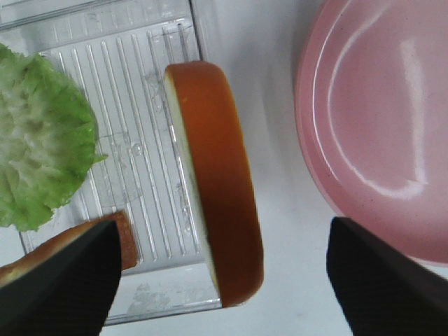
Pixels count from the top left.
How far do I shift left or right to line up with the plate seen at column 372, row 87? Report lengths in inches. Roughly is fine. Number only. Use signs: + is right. 4
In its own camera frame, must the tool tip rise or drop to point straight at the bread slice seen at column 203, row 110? up
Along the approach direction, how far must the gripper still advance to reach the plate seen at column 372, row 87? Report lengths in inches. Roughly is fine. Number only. 5
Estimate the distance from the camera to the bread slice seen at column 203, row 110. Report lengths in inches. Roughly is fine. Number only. 4
